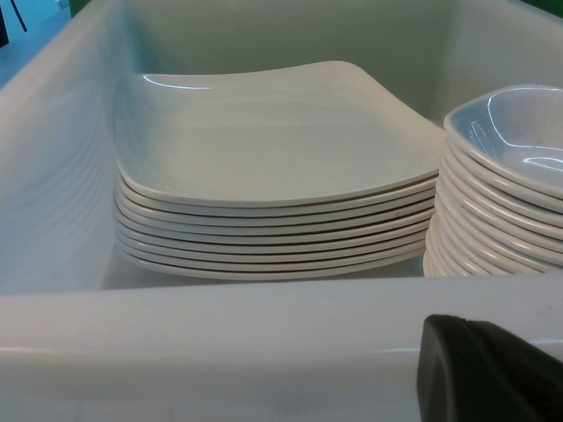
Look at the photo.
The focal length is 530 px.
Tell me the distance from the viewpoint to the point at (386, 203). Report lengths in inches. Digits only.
12.9
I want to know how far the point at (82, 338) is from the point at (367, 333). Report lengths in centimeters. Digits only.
7.2
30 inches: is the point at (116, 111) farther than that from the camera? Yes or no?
no
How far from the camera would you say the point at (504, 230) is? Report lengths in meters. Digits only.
0.245
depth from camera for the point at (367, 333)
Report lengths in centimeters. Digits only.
13.3
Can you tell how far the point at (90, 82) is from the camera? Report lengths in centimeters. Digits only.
36.8
